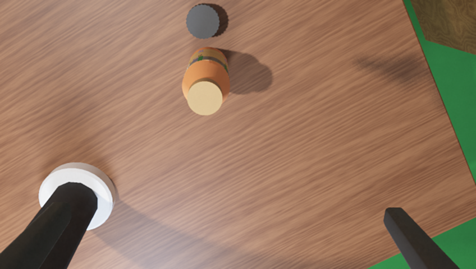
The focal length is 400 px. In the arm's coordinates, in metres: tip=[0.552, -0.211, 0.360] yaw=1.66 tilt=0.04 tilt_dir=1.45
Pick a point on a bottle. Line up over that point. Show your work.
Bottle: at (206, 80)
Going straight down, the gripper lands at: (220, 36)
Error right in the picture ≈ -0.012 m
Error up in the picture ≈ -0.020 m
Picture right, in the arm's axes = (cos(yaw), sin(yaw)) = (cos(1.66), sin(1.66)) = (-0.089, 0.996)
Picture up, in the arm's axes = (-sin(yaw), cos(yaw)) = (-0.996, -0.089)
Move = error right × picture right + error up × picture up = -0.012 × (-0.089, 0.996) + (-0.020) × (-0.996, -0.089) = (0.021, -0.010) m
Target = tip + move = (0.552, -0.211) + (0.021, -0.010) = (0.573, -0.221) m
Distance to move = √(0.021² + (-0.010)²) = 0.023 m
Already lined up (within 0.02 m)? 0.023 ≥ 0.02, so no
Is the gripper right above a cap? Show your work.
Cap: at (202, 21)
Going straight down, the gripper lands at: (220, 36)
Error right in the picture ≈ -0.019 m
Error up in the picture ≈ 0.019 m
Picture right, in the arm's axes = (cos(yaw), sin(yaw)) = (cos(1.66), sin(1.66)) = (-0.089, 0.996)
Picture up, in the arm's axes = (-sin(yaw), cos(yaw)) = (-0.996, -0.089)
Move = error right × picture right + error up × picture up = -0.019 × (-0.089, 0.996) + 0.019 × (-0.996, -0.089) = (-0.017, -0.021) m
Target = tip + move = (0.552, -0.211) + (-0.017, -0.021) = (0.535, -0.232) m
Distance to move = √((-0.017)² + (-0.021)²) = 0.027 m
Lined up (within 0.02 m)? 0.027 ≥ 0.02, so no
